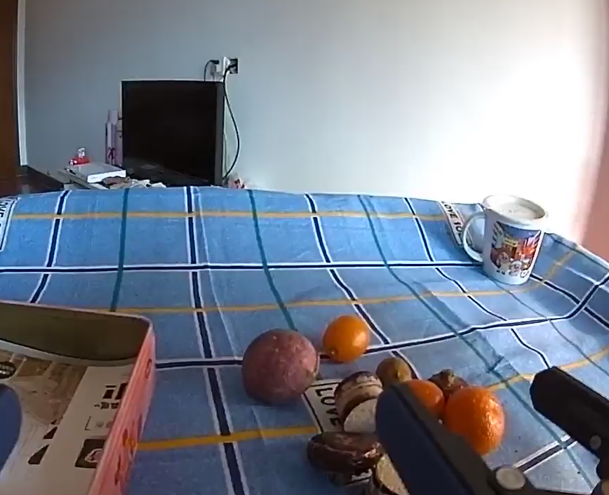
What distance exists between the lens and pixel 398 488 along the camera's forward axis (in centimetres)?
18.7

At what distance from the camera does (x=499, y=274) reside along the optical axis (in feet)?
1.791

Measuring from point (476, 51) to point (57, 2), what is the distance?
128.82 inches

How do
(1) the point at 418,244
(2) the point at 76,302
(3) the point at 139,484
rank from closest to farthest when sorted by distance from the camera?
(3) the point at 139,484
(2) the point at 76,302
(1) the point at 418,244

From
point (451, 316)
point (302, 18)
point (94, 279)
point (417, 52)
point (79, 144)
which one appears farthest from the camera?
point (79, 144)

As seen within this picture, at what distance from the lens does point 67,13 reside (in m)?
2.612

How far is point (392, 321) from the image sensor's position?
0.405 meters

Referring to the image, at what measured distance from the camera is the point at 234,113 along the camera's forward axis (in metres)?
1.824

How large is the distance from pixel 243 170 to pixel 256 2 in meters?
0.747

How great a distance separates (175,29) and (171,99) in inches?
18.76

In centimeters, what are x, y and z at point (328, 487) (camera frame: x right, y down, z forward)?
(2.0, 13.2, 21.3)

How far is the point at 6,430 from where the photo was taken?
0.255ft

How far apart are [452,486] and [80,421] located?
0.746 ft

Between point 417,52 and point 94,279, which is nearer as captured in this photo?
point 94,279

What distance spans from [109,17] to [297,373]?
2.820m

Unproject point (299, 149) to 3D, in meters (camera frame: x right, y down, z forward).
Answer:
(-0.012, -0.383, 1.662)

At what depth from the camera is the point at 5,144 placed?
3.513 metres

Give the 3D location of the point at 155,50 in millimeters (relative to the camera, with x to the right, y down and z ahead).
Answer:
(-755, -1085, 2058)

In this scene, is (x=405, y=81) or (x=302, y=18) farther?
(x=302, y=18)

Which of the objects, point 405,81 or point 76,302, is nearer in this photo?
point 76,302

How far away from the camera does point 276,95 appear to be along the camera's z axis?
166.4 cm

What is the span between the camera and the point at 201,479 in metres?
0.203

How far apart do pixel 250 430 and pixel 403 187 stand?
1283 millimetres
